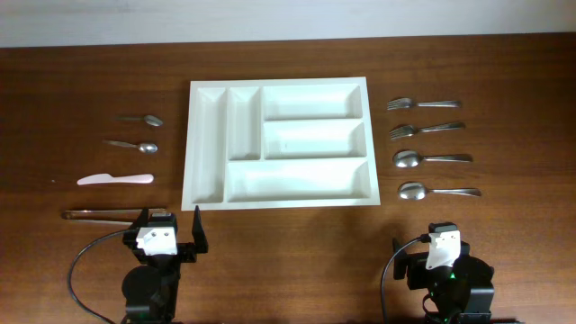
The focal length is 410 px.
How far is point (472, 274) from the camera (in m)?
0.612
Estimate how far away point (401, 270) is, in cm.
75.7
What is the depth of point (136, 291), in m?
0.602
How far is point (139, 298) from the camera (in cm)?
59.6
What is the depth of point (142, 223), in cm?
78.2
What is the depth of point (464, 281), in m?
0.610
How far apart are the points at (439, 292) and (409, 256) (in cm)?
8.0
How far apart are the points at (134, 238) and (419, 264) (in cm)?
50.4
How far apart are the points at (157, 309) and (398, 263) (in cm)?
41.8
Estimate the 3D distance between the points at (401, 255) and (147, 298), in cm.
43.9
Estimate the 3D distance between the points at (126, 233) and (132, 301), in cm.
16.5
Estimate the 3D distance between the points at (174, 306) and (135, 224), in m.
0.168
